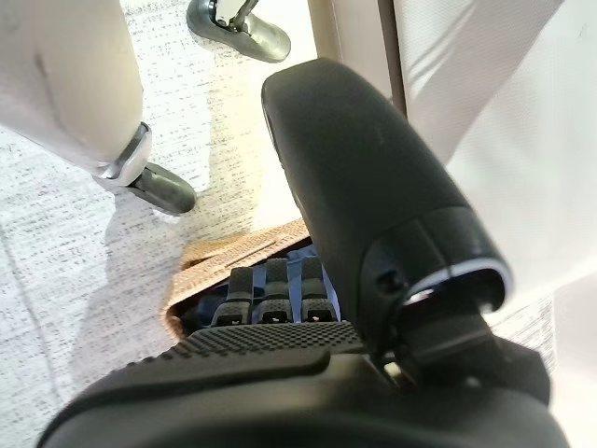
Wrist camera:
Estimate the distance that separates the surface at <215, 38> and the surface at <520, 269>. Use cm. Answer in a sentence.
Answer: The vector from the surface at <215, 38> to the surface at <520, 269> has a length of 70.2 centimetres.
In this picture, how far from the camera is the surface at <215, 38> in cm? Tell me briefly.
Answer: The surface at <215, 38> sits 61.5 centimetres from the camera.
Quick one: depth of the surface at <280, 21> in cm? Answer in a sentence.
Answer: Measured from the camera, the surface at <280, 21> is 64.4 centimetres away.
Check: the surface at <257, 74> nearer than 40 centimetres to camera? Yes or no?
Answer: No
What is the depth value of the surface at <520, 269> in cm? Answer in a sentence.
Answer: Relative to the camera, the surface at <520, 269> sits at a depth of 39.8 centimetres.
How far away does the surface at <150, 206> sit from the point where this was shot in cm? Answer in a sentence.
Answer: From the viewpoint of this photo, the surface at <150, 206> is 65.4 centimetres away.
